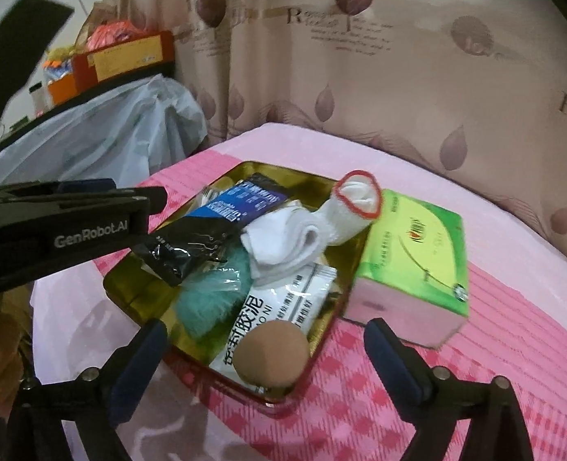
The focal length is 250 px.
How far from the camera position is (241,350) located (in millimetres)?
138

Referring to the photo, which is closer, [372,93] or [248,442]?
[248,442]

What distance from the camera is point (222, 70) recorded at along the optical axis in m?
0.528

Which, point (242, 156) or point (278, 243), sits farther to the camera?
point (242, 156)

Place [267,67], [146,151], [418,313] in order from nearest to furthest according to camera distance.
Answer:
[418,313] → [267,67] → [146,151]

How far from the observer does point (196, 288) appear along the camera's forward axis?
16.9 cm

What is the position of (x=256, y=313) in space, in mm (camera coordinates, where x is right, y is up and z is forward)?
(-19, -58, 170)

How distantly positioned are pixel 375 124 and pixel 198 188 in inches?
13.97

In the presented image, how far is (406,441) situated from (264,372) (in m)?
0.127

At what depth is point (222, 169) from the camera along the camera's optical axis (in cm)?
41.0

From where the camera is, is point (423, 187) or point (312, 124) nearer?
point (423, 187)

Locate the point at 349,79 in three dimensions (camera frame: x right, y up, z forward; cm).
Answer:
(13.5, 30.1, 42.6)

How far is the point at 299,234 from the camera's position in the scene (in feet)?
0.555

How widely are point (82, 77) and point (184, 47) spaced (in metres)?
0.343

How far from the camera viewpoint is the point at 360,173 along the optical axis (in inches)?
8.93

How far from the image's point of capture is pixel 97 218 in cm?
6.9

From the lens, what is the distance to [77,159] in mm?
555

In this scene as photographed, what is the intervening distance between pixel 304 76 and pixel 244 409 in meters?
0.591

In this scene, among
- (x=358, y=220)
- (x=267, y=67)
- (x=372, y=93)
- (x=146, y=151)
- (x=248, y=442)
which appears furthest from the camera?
(x=146, y=151)

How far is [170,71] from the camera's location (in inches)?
27.55

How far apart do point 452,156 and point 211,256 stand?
17.42 inches

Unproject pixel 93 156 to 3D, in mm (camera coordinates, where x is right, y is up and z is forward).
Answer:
(-582, 246, 594)

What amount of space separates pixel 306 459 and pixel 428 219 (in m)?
0.222
